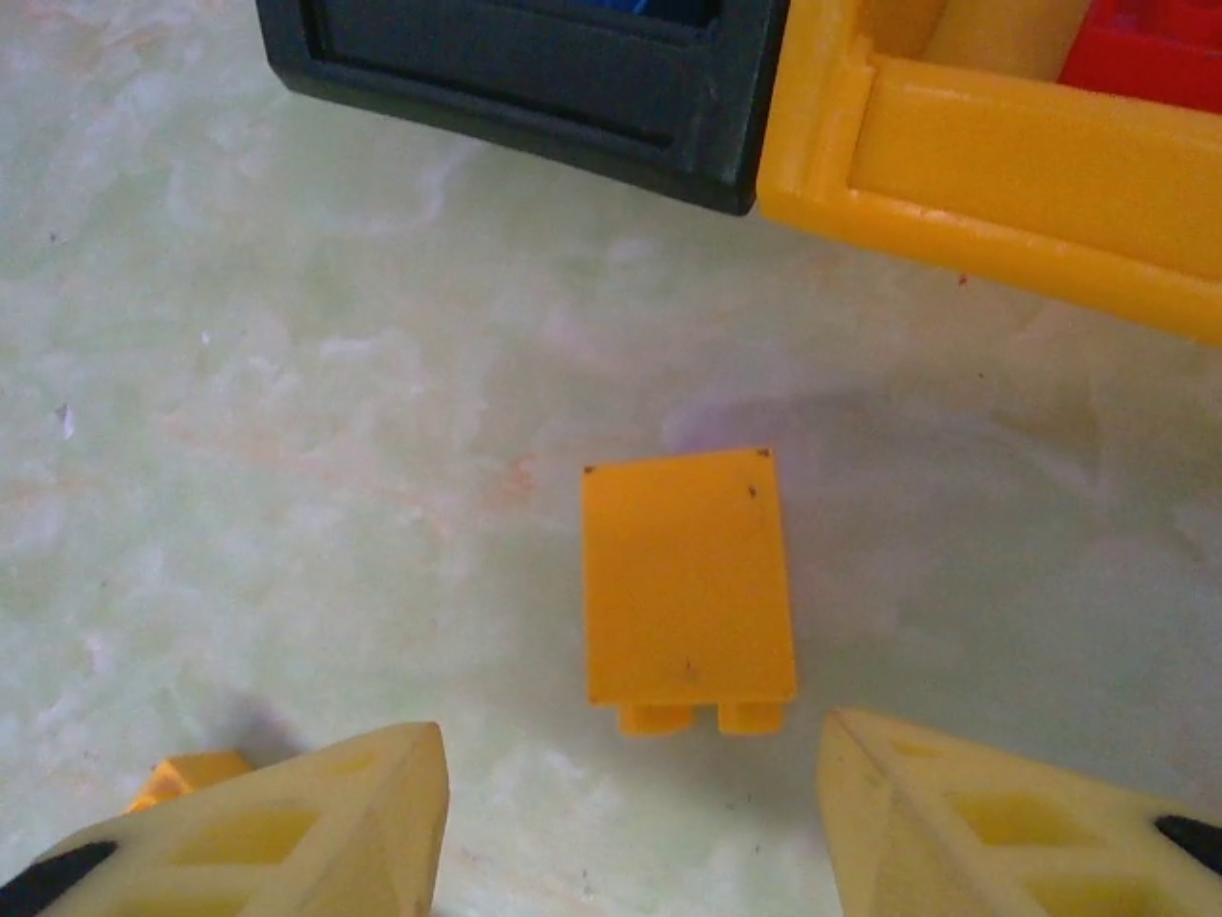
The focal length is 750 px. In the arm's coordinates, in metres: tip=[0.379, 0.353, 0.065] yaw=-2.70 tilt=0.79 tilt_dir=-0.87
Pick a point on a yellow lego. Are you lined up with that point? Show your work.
Yellow lego: at (688, 583)
Where the gripper would land, going straight down: (677, 740)
Error right in the image ≈ 0.005 m
Error up in the image ≈ 0.023 m
Image right, in the arm's axes = (cos(yaw), sin(yaw)) = (cos(-2.70), sin(-2.70)) = (-0.904, -0.427)
Image up, in the arm's axes = (-sin(yaw), cos(yaw)) = (0.427, -0.904)
Move = error right · image right + error up · image up = 0.005 · (-0.904, -0.427) + 0.023 · (0.427, -0.904) = (0.005, -0.023) m
Target = tip + move = (0.379, 0.353) + (0.005, -0.023) = (0.384, 0.330) m
Length of the move = √(0.005² + (-0.023)²) = 0.024 m
Lined up (within 0.02 m)? 0.024 ≥ 0.02, so no
